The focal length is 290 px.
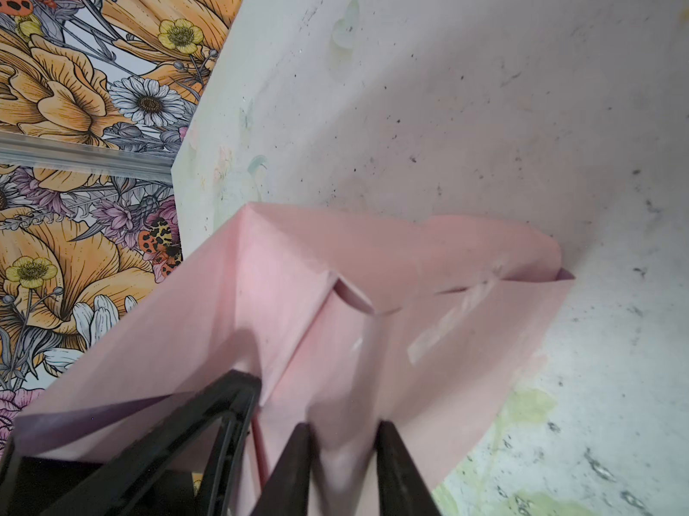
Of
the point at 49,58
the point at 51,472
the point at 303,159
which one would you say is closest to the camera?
the point at 51,472

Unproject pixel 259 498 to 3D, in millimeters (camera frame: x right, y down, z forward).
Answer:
(-18, 49, 60)

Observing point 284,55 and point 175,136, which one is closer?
point 284,55

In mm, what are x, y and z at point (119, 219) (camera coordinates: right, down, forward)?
(-512, -80, 661)

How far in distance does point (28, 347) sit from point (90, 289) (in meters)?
0.13

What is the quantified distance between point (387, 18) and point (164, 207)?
2.302 feet

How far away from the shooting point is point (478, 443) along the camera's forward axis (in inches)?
7.01

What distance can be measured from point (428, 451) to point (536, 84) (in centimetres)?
17.9

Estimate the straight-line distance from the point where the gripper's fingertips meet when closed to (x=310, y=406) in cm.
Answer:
1.6

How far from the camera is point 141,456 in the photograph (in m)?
0.09

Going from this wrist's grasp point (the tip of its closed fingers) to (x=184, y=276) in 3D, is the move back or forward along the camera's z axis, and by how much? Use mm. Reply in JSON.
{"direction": "forward", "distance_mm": 19}

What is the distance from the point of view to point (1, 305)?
1.682 ft

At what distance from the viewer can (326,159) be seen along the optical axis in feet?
0.92

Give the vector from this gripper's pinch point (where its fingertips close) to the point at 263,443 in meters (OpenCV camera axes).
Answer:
(-0.030, 0.012, 0.017)

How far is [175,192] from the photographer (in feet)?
2.21

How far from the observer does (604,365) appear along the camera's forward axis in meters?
0.14

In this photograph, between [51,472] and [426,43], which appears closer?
[51,472]

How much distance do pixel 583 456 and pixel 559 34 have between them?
196mm

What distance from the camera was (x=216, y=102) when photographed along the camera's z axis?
0.47 metres

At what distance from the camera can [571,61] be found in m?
0.14

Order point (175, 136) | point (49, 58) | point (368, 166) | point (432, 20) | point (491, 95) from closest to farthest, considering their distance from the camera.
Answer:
point (491, 95), point (432, 20), point (368, 166), point (49, 58), point (175, 136)

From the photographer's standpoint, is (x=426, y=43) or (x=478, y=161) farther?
(x=426, y=43)

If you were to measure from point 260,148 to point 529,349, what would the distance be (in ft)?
1.15

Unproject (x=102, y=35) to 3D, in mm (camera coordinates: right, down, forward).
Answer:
(-350, -300, 434)

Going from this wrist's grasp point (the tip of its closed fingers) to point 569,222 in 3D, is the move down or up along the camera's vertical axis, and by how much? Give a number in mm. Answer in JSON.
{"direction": "up", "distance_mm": 72}

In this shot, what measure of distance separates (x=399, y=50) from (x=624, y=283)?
19.3 centimetres

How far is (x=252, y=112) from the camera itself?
38.7 centimetres
